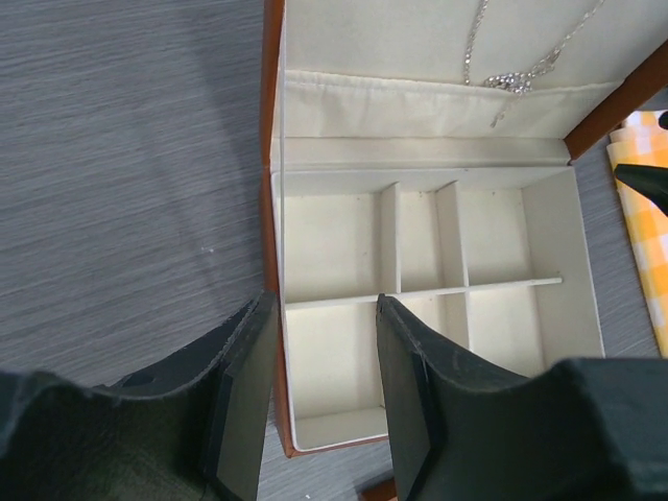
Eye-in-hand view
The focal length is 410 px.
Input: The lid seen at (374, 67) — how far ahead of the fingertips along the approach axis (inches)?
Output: roughly 5.1 in
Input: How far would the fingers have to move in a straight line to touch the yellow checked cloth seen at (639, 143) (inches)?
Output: roughly 15.5 in
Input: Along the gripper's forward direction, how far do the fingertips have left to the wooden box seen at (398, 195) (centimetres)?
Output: roughly 13.8 cm
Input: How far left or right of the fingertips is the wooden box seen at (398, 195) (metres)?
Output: 0.050 m right
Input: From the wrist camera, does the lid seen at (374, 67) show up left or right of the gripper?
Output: right
